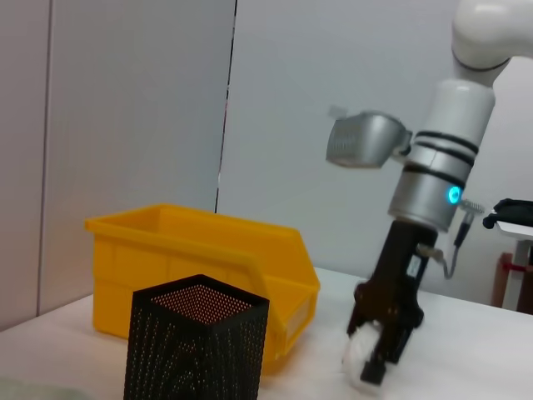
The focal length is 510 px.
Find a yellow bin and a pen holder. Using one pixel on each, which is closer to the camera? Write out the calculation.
Yellow bin: pixel (156, 245), depth ≈ 48.3 cm
Pen holder: pixel (198, 328), depth ≈ 32.5 cm
Comparison: 32.5 < 48.3
Closer to the camera: pen holder
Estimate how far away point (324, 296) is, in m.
0.732
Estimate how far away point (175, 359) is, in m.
0.339
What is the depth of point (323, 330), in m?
0.609
